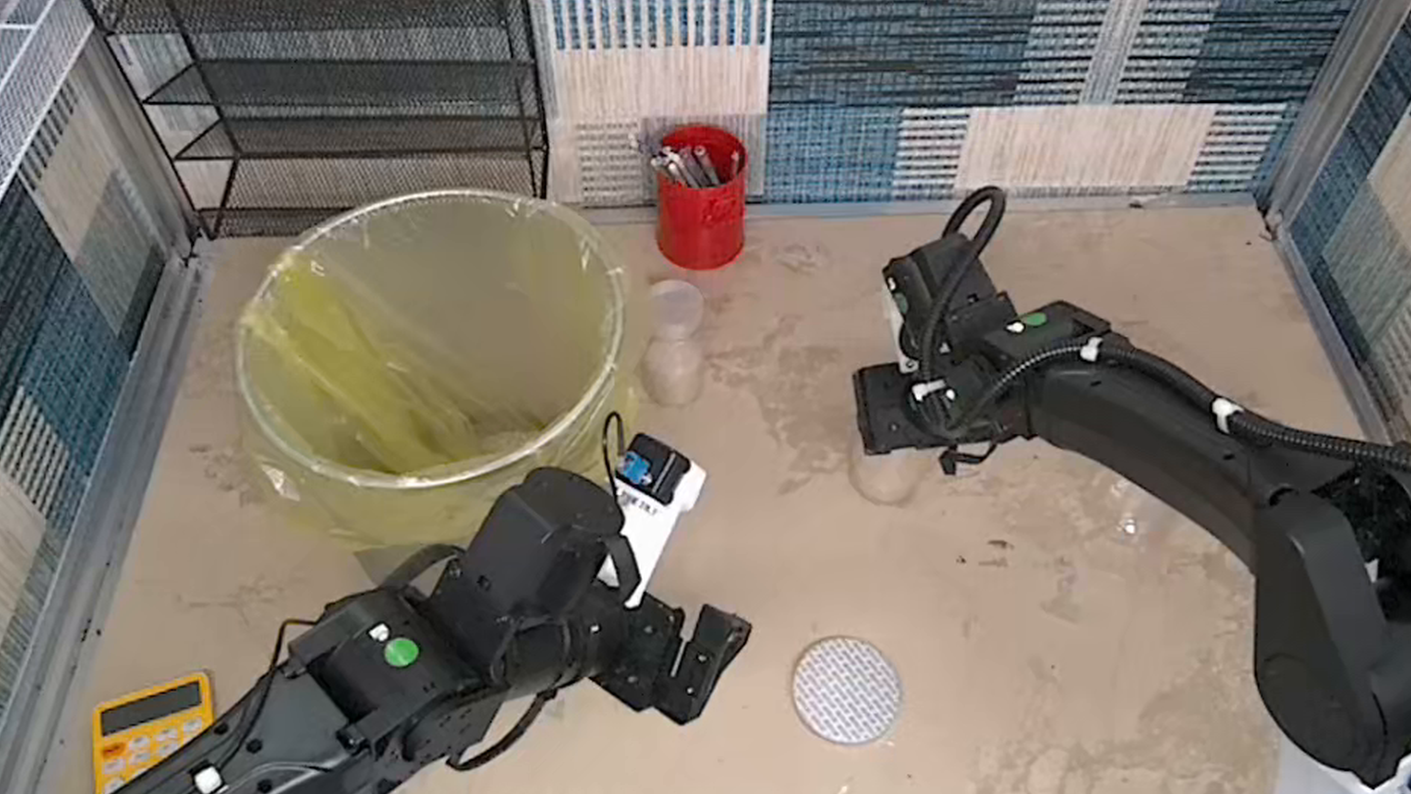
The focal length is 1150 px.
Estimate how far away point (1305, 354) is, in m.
1.128
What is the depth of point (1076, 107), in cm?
118.4
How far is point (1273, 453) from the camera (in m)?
0.558
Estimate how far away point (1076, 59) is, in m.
1.145
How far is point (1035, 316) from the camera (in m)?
0.711
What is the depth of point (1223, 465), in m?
0.561
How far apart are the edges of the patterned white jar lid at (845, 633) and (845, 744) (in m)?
0.083
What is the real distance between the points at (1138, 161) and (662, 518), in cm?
80.7
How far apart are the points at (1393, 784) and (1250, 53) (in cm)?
80.3
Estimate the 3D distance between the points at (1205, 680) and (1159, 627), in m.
0.051
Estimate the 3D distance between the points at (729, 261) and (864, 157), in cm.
19.0
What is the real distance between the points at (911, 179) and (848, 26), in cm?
21.9
